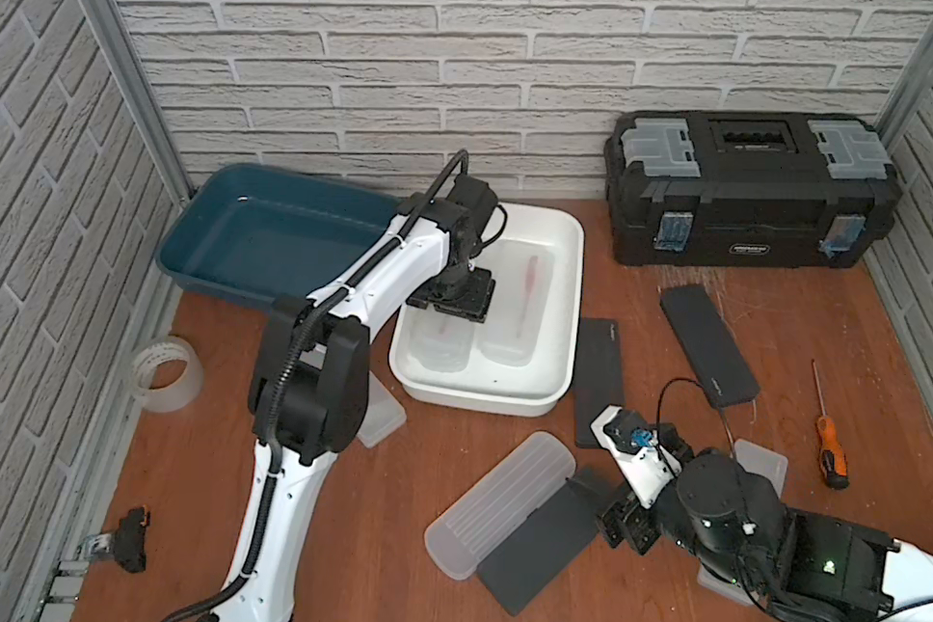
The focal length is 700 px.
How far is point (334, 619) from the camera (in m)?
0.81
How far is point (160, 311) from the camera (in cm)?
110.1
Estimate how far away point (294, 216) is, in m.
1.19
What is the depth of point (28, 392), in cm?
85.3
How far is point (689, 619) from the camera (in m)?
0.81
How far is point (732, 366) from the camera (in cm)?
101.5
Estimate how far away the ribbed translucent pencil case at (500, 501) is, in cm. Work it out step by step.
Opposite edges: (438, 563), (562, 439)
Physical span: about 22.0 cm
Span in pixels = sqrt((562 - 438)^2 + (563 - 439)^2) = 175 px
Distance from the camera = focal length * physical span / span in pixels = 700 * 22.0 / 175 = 88.0 cm
